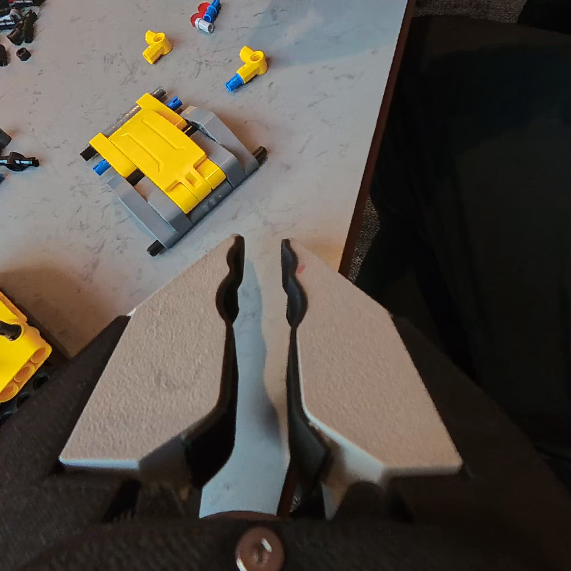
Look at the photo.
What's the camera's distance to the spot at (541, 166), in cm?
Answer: It's roughly 25.6 centimeters from the lens.
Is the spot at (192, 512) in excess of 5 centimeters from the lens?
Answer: yep
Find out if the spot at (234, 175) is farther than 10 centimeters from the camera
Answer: yep
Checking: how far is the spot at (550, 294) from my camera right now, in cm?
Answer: Close to 23.8 centimeters.
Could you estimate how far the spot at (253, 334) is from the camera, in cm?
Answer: Its depth is about 15.4 centimeters.
